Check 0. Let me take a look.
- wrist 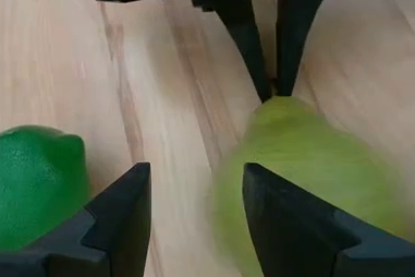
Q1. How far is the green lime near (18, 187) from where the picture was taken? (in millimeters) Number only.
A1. 173

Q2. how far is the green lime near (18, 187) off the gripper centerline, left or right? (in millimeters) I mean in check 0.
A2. left: 81

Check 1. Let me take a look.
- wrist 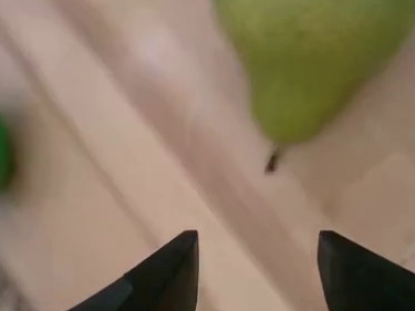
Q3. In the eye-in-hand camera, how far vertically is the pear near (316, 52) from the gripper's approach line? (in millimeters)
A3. up: 57

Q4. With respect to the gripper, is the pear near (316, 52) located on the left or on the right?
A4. right

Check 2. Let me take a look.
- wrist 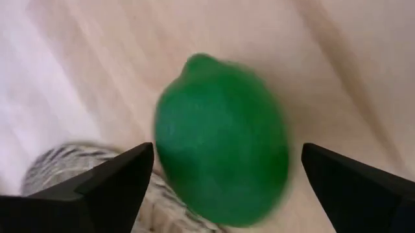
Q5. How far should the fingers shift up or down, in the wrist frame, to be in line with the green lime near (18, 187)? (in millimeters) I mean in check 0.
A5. down: 34

